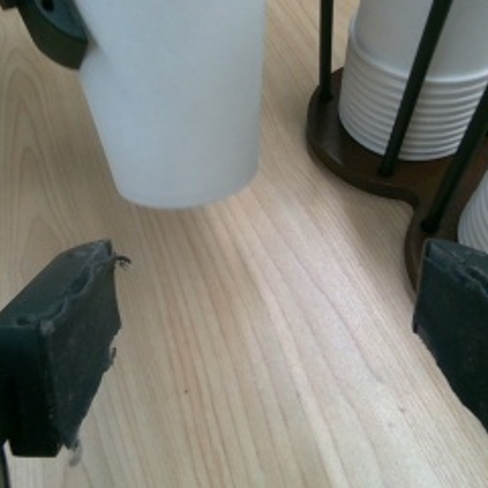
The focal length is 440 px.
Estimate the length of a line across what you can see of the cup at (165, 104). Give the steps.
Real size ~ 5.2 cm
Edge pixels: (88, 104), (259, 104)
Apparent size = 259 - 88 = 171 px
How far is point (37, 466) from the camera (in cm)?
17.5
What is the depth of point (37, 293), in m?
0.074
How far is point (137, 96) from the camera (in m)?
0.122
